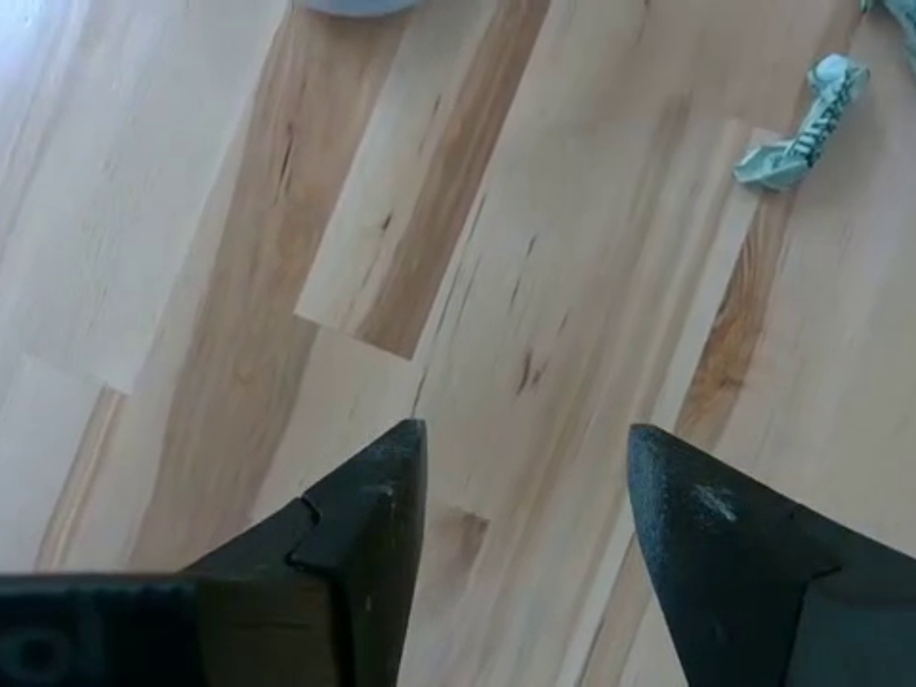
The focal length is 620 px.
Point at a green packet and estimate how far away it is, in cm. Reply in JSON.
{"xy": [777, 163], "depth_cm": 19.2}
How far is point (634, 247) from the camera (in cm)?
20.1
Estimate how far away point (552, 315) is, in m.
0.20
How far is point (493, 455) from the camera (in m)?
0.20
